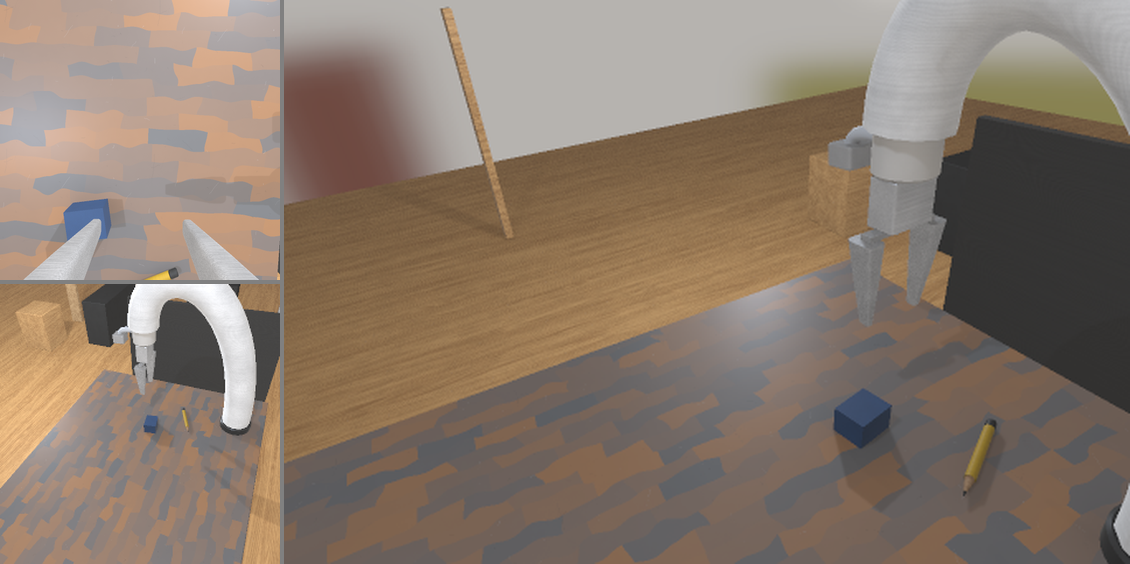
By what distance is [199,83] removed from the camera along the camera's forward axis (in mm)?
234

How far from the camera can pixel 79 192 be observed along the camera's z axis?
24.3 cm

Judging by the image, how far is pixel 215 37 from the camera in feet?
0.757

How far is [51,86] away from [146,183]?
0.171 meters

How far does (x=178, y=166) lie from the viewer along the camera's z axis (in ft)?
0.784

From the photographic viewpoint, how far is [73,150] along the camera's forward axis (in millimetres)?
240

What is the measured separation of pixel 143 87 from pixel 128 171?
4.23 inches

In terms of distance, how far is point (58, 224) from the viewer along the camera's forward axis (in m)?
0.245

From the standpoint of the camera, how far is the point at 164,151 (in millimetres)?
238

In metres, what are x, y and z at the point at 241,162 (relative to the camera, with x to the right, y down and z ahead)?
(0.127, 0.028, 0.237)

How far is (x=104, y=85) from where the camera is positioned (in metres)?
0.236

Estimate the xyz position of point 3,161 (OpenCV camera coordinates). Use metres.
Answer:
(-0.176, 0.028, 0.242)

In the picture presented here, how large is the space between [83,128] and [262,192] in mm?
240

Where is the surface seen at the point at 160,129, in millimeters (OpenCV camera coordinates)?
(26, -13, 237)

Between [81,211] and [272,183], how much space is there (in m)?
0.235

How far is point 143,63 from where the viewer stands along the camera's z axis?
0.234 m

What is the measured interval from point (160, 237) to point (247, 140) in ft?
0.543
